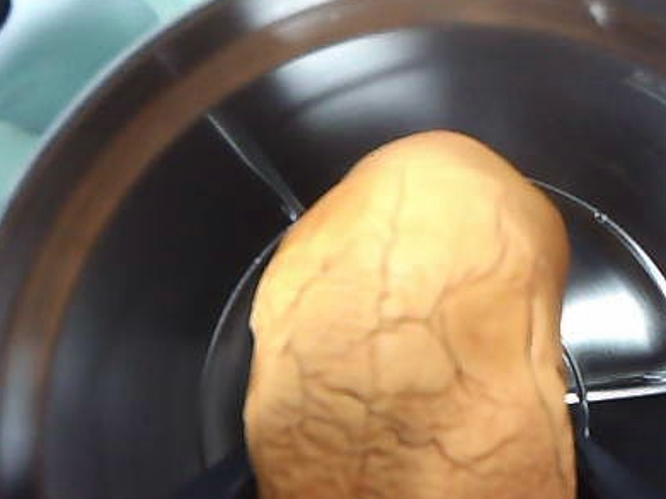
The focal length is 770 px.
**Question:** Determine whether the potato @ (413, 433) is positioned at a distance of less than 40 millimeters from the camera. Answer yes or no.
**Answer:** No

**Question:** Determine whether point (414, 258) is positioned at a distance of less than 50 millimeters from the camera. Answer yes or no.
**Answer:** No

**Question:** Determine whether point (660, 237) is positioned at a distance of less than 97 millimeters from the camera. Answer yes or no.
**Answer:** No

